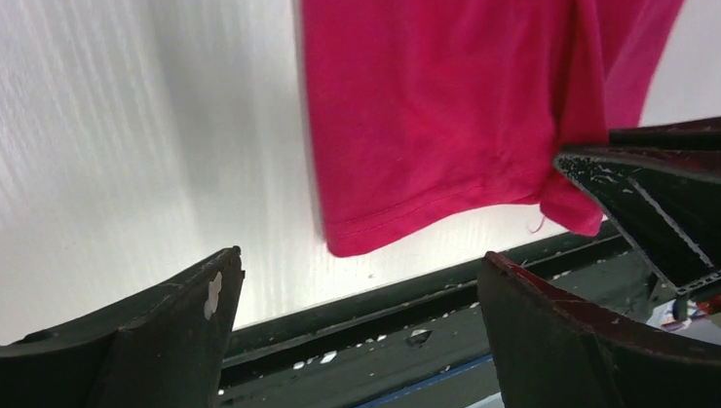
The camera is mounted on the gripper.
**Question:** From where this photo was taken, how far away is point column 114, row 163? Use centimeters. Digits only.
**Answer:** 15.2

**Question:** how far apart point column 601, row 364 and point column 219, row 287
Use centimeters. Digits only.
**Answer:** 10.0

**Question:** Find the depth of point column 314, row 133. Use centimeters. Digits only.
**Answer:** 17.8

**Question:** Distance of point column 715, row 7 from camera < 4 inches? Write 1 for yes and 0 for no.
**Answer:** 0

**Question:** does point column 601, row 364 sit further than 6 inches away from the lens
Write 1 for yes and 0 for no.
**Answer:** 0

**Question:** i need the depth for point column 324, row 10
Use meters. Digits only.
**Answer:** 0.156

